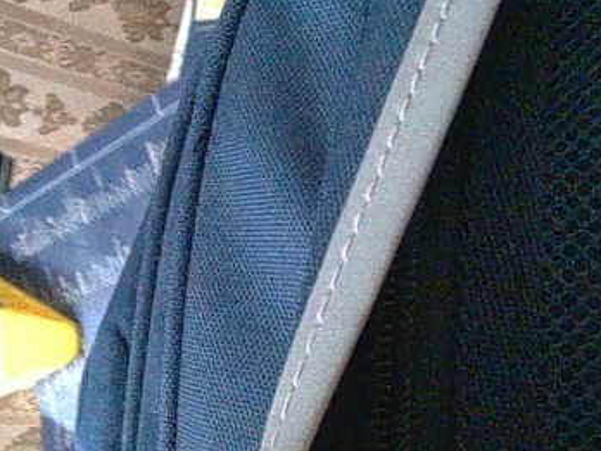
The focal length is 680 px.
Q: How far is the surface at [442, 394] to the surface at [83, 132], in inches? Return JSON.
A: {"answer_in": 29.5}
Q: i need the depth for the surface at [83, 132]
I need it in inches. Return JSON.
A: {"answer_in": 30.8}
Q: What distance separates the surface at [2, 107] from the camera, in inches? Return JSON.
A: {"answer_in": 28.5}
